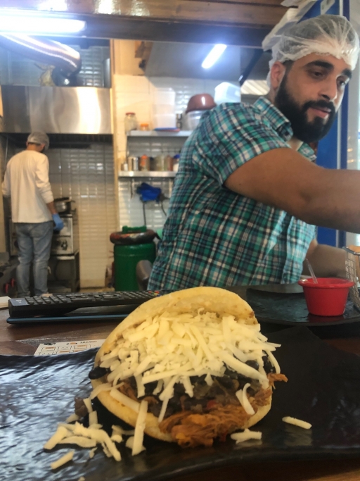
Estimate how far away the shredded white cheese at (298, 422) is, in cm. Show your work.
Endpoints: (282, 417), (311, 427)
Actual span ≈ 3.4 cm
Span in the image = √((311 - 282)² + (427 - 417)²) = 31 px
Focal length ≈ 370 px
Distance from the camera = focal length × actual span / span in the image = 370 × 3.4 / 31 = 40.6 cm
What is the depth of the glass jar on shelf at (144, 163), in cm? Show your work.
Endpoints: (144, 154), (144, 170)
Actual span ≈ 15.7 cm
Span in the image = 170 - 154 = 16 px
Distance from the camera = focal length × actual span / span in the image = 370 × 15.7 / 16 = 363.1 cm
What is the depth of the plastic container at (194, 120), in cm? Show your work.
Endpoints: (182, 129), (205, 111)
Actual span ≈ 28.1 cm
Span in the image = √((205 - 182)² + (129 - 111)²) = 29 px
Distance from the camera = focal length × actual span / span in the image = 370 × 28.1 / 29 = 358.5 cm
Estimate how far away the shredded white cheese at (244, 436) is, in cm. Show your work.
Endpoints: (231, 438), (261, 432)
Actual span ≈ 3.3 cm
Span in the image = √((261 - 231)² + (438 - 432)²) = 31 px
Distance from the camera = focal length × actual span / span in the image = 370 × 3.3 / 31 = 39.4 cm
